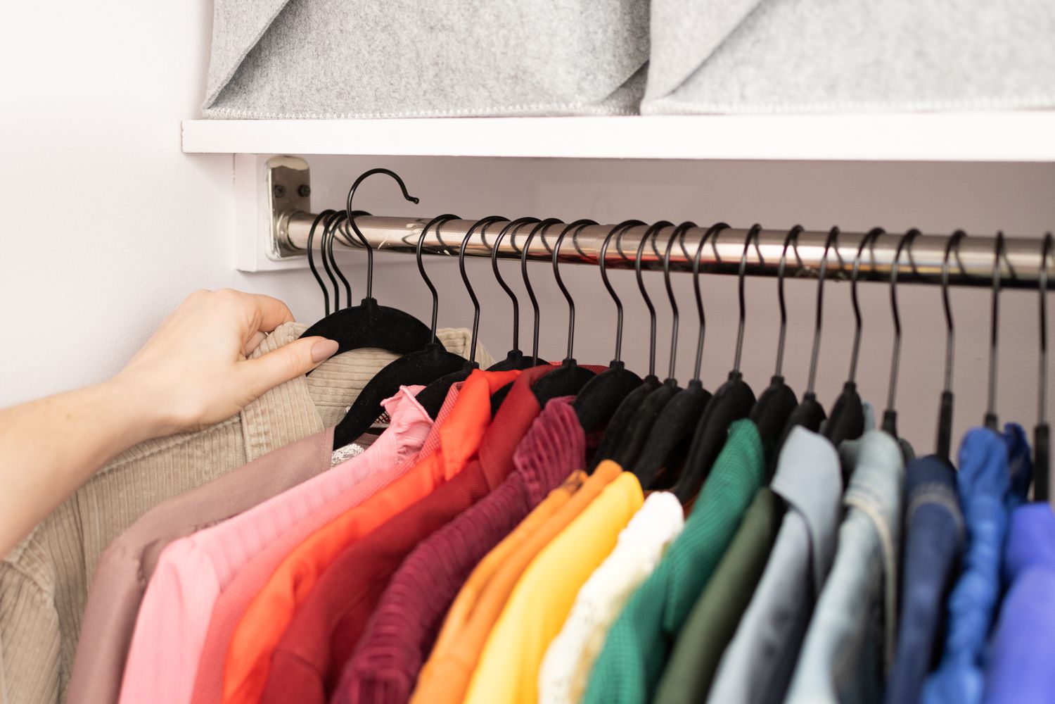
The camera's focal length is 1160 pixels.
The picture puts the hanger hook located at (896, 312) at a depth of 637 millimeters.
The distance between the camera and the metal rod bracket comes out to 879 millimeters.
Along the camera's viewing axis, the black velvet hanger located at (715, 410) is 652 millimeters out.
The camera depth at the spot at (632, 29) is 669 millimeters.
